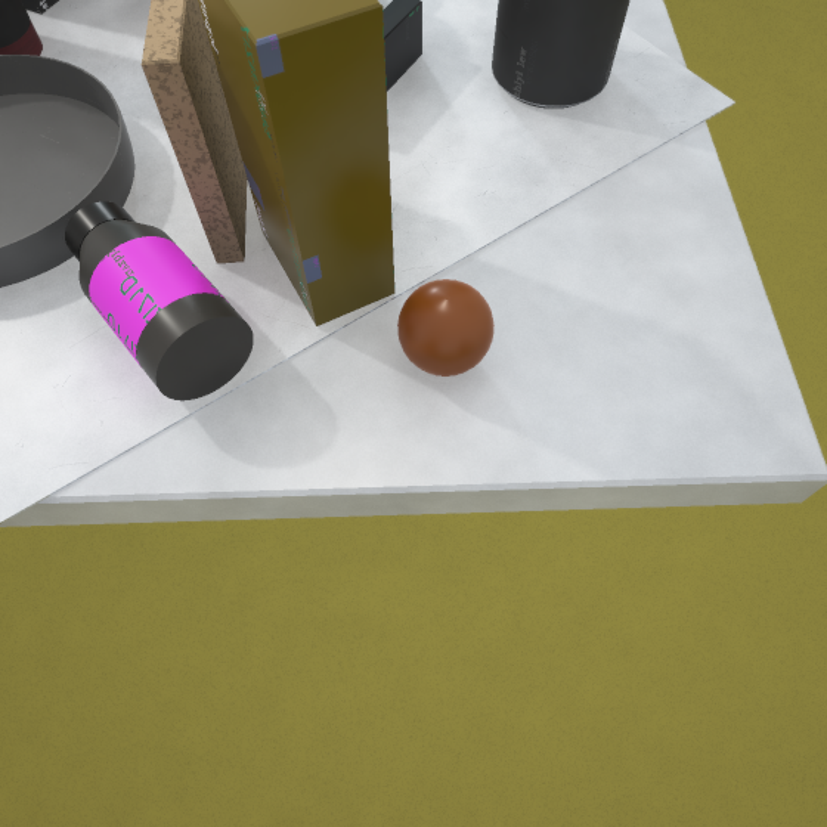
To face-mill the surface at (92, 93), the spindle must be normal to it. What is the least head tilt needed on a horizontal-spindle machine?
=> 4°
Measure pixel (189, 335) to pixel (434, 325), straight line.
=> 9.2 centimeters
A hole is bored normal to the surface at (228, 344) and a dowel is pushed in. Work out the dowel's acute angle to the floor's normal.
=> 90°
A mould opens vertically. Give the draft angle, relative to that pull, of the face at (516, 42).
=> 0°
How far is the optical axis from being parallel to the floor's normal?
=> 29°
